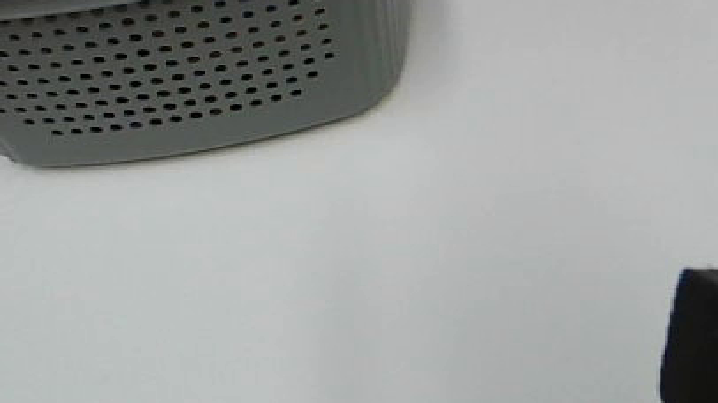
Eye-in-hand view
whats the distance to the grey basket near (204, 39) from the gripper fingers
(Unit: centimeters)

28.5

